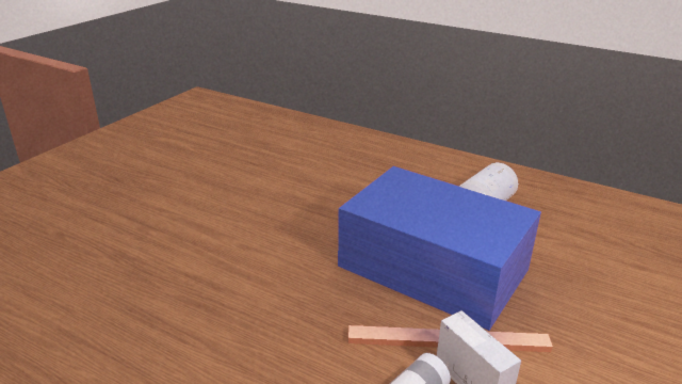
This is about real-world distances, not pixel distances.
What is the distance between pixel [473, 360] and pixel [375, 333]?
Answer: 15 cm.
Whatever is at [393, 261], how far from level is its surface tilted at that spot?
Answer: 90 deg.
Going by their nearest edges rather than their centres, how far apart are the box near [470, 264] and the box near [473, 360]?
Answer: 6 cm.
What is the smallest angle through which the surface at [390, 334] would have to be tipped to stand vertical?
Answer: 88 deg.
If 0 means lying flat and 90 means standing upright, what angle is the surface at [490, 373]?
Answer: 89 deg.
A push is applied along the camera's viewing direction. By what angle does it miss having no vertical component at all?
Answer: 30 deg.
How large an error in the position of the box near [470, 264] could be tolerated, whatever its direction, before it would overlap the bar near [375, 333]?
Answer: 1 cm.
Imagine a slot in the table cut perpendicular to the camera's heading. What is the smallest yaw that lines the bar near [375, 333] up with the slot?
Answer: 3 deg.
